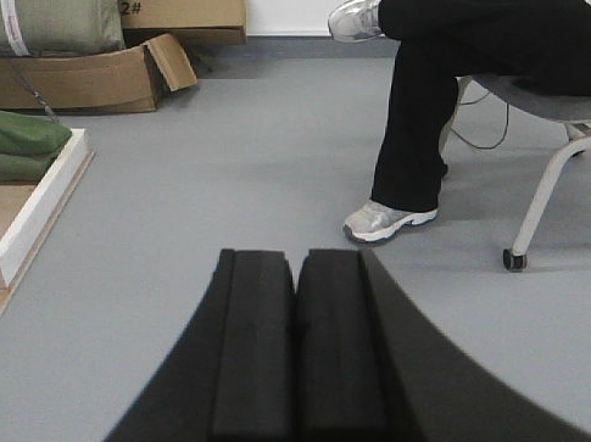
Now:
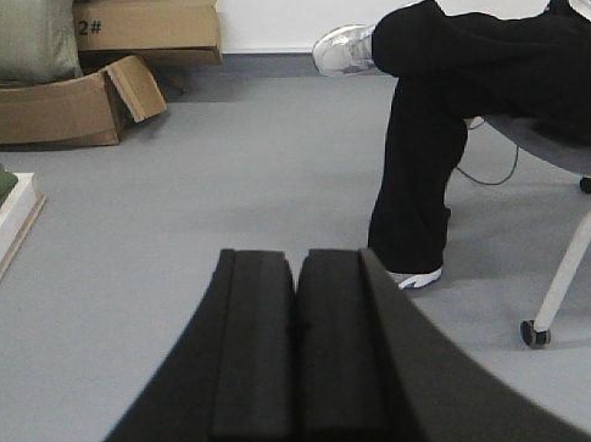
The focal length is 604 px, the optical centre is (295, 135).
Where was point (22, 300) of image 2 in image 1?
[80, 228]
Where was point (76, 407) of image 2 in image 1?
[129, 304]
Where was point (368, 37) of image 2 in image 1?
[376, 6]
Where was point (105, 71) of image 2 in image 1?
[145, 45]
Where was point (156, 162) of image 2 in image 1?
[189, 126]
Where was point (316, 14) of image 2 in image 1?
[332, 0]
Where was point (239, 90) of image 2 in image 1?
[261, 69]
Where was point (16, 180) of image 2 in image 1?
[71, 134]
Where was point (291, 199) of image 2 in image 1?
[308, 157]
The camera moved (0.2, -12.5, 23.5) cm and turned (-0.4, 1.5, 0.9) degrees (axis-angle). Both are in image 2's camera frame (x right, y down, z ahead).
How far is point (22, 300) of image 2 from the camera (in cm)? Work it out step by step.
Match in image 1: (80, 228)
Lens distortion: small
Without the rotation = (80, 228) rotated by (0.4, -1.5, -0.9) degrees = (64, 228)
Parallax in y = 228 − 300 = -72 px
Pixels from centre = 228 − 135 = 93 px
Depth = (focal length × move down − pixels from centre × move ahead) ÷ parallax = (604 × (-12.5) − 93 × 23.5) ÷ (-72) = (-7550 − 2185.5) ÷ (-72) = -9735.5 ÷ (-72) = 135.2 cm
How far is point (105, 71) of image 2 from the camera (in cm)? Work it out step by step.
Match in image 1: (145, 45)
Lens distortion: small
Without the rotation = (145, 45) rotated by (0.4, -1.5, -0.9) degrees = (126, 43)
Parallax in y = 43 − 71 = -28 px
Pixels from centre = 43 − 135 = -92 px
Depth = (focal length × move down − pixels from centre × move ahead) ÷ parallax = (604 × (-12.5) − (-92) × 23.5) ÷ (-28) = (-7550 − (-2162)) ÷ (-28) = -5388 ÷ (-28) = 192.4 cm
